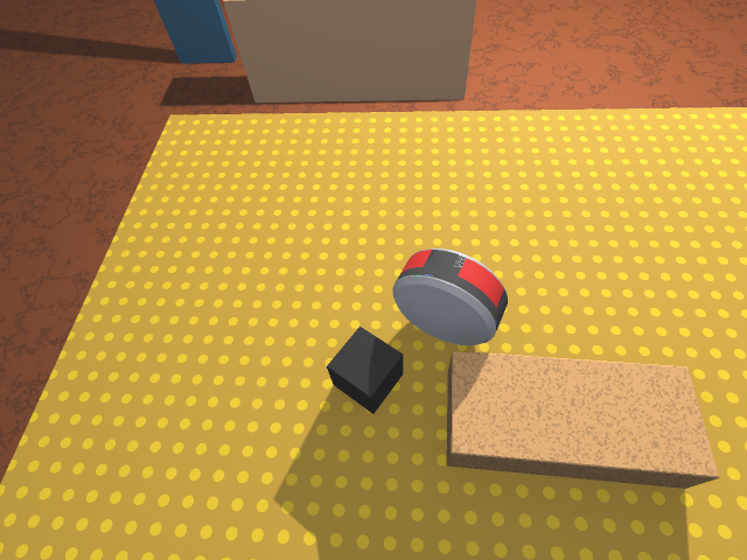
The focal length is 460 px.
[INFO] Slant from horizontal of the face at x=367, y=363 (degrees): 0 degrees
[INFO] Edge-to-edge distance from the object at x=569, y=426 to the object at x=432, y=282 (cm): 1.3 centimeters
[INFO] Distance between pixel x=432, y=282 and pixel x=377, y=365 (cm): 7.3 centimeters
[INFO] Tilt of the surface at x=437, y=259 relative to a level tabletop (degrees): 20 degrees
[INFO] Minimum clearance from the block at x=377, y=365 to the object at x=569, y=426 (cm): 3.6 centimeters
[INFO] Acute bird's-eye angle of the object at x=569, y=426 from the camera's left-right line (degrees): 6 degrees
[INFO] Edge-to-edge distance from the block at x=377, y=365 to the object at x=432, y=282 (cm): 3.5 centimeters
